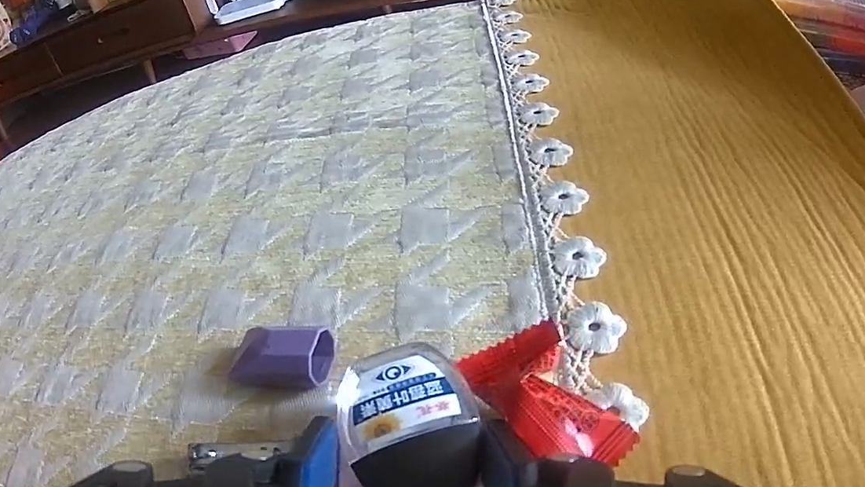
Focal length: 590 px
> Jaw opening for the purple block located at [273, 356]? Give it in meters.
0.021 meters.
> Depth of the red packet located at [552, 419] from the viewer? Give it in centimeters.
15.3 centimeters.
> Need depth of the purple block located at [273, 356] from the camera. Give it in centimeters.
19.7 centimeters.
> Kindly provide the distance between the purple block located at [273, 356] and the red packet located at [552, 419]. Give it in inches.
3.8 inches.
